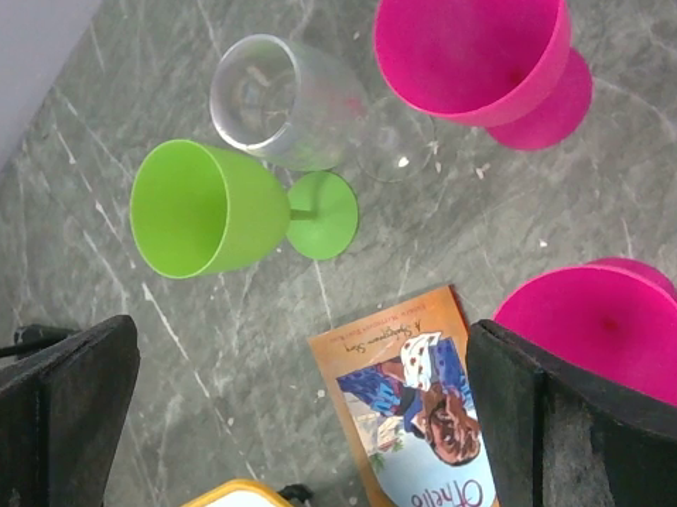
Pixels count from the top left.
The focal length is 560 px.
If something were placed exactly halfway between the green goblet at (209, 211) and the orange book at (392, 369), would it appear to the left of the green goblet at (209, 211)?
no

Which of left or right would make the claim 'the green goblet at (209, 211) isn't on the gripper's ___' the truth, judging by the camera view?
right

